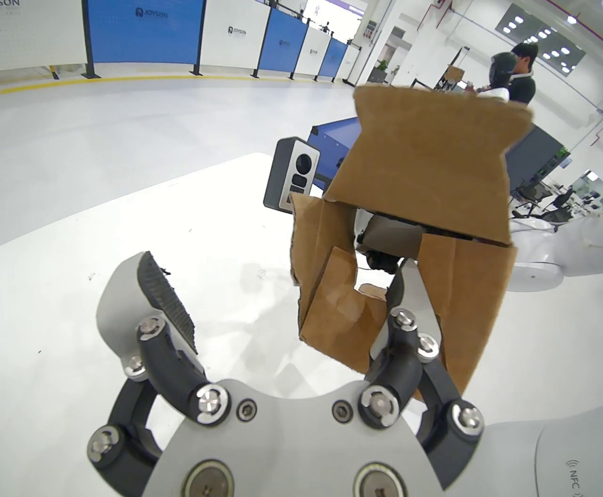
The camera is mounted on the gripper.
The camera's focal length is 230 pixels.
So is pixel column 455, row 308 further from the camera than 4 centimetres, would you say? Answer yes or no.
yes
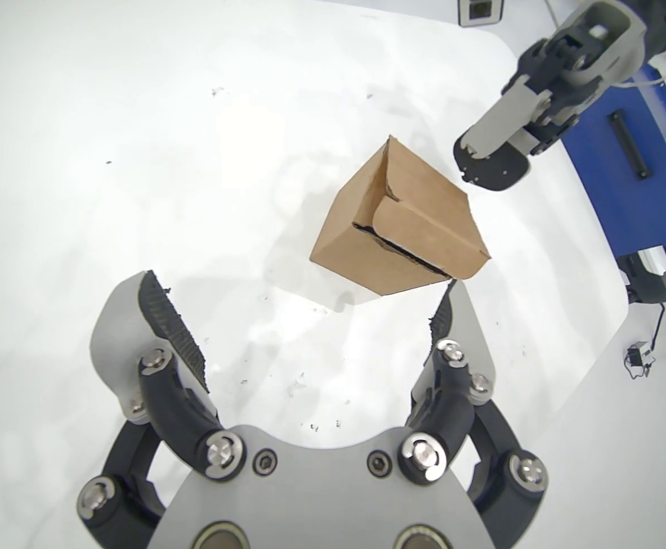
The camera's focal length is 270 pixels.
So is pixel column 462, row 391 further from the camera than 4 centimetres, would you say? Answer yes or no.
yes
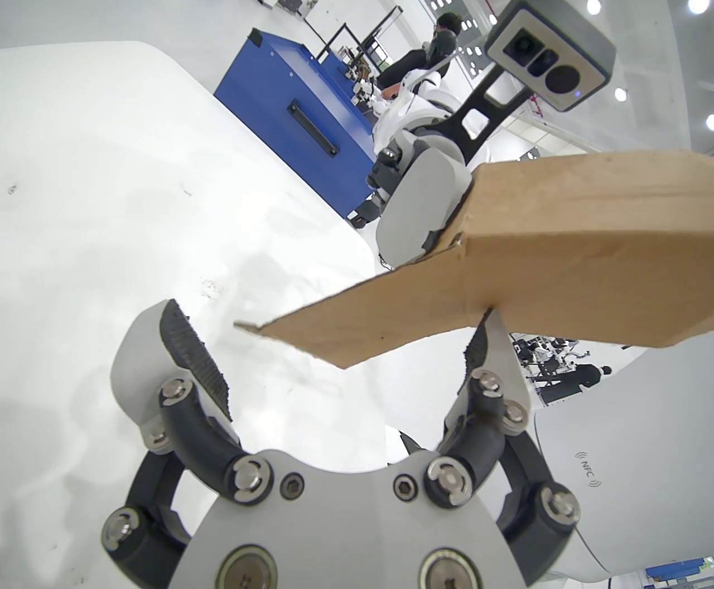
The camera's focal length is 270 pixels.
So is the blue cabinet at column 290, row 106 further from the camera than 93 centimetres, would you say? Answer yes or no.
no
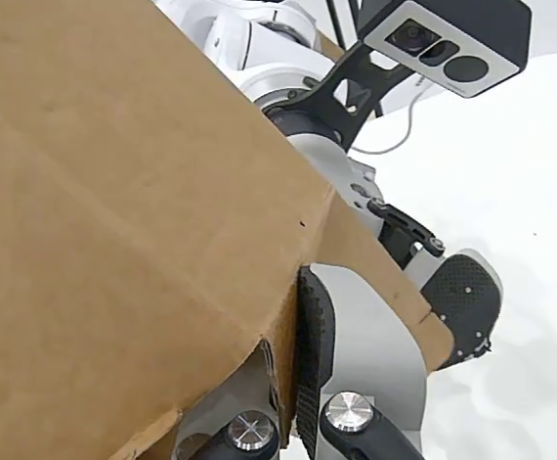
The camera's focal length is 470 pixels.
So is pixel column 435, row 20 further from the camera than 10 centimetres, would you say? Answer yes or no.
yes
